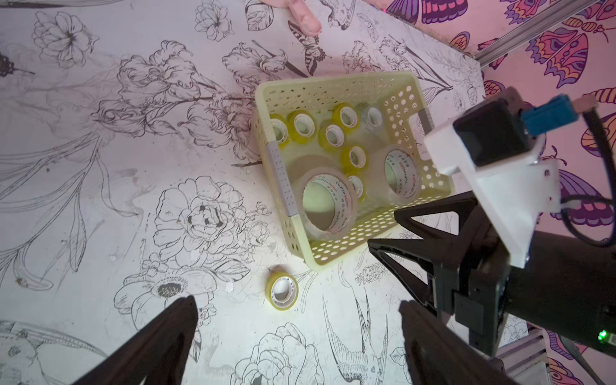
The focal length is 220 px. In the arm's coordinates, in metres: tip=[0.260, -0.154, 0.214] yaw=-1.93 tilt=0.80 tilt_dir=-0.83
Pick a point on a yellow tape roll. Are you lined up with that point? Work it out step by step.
Yellow tape roll: pixel (281, 286)
Going straight down, the gripper lands at: (230, 266)
Gap right in the image ≈ 0.069 m
Gap up in the image ≈ -0.027 m
Image right, in the arm's axes = (cos(yaw), sin(yaw)) = (cos(-1.93), sin(-1.93)) = (-0.352, -0.936)
Image up, in the arm's axes = (-sin(yaw), cos(yaw)) = (0.936, -0.352)
Move = gap right · image right + gap up · image up = 0.069 · (-0.352, -0.936) + (-0.027) · (0.936, -0.352) = (-0.050, -0.055) m
New position = tip + move = (0.260, -0.154) + (-0.050, -0.055) = (0.210, -0.209) m
Distance to move = √((-0.050)² + (-0.055)²) = 0.074 m
Lined up (within 0.02 m)? 0.074 ≥ 0.02, so no
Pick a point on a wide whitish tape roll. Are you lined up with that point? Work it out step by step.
Wide whitish tape roll: pixel (383, 189)
Going straight down, the gripper lands at: (230, 266)
Gap right in the image ≈ 0.221 m
Gap up in the image ≈ 0.103 m
Image right, in the arm's axes = (cos(yaw), sin(yaw)) = (cos(-1.93), sin(-1.93)) = (-0.352, -0.936)
Image up, in the arm's axes = (-sin(yaw), cos(yaw)) = (0.936, -0.352)
Move = gap right · image right + gap up · image up = 0.221 · (-0.352, -0.936) + 0.103 · (0.936, -0.352) = (0.019, -0.243) m
New position = tip + move = (0.260, -0.154) + (0.019, -0.243) = (0.279, -0.397) m
Distance to move = √(0.019² + (-0.243)²) = 0.244 m
Lined up (within 0.02 m)? 0.244 ≥ 0.02, so no
